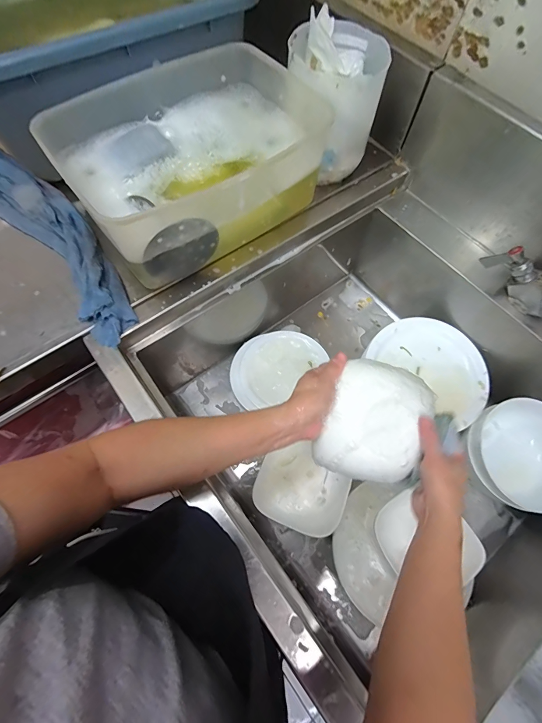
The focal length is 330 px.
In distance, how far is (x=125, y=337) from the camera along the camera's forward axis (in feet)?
1.646

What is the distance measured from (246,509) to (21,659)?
18.87 inches

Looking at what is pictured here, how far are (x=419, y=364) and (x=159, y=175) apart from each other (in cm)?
56.4

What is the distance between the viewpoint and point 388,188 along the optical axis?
64.6 centimetres

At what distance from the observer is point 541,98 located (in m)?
0.480

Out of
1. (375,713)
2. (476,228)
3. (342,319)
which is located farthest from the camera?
(342,319)

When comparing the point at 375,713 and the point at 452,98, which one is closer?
the point at 375,713

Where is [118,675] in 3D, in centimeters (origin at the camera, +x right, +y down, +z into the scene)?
(-8.3, 17.1, 18.0)

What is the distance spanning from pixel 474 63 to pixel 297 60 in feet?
0.949

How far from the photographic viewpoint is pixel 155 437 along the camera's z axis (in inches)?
12.73

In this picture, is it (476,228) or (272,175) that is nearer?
(272,175)

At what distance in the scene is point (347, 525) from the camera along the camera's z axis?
57.4 centimetres

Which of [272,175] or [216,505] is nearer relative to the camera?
[216,505]

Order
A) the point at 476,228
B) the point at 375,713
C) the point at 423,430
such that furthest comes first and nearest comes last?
the point at 476,228
the point at 423,430
the point at 375,713

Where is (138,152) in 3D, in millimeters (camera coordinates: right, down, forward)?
(-202, -317, 505)

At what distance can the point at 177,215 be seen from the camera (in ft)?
1.354

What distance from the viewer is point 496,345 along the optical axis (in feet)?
2.018

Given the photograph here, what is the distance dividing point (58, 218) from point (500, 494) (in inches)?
34.51

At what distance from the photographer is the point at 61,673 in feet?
0.526

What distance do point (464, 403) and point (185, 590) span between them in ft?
1.846

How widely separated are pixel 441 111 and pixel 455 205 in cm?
15.6

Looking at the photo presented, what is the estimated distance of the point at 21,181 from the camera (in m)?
0.594

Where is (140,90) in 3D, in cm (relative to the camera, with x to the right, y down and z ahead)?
(-19.8, -40.9, 50.2)
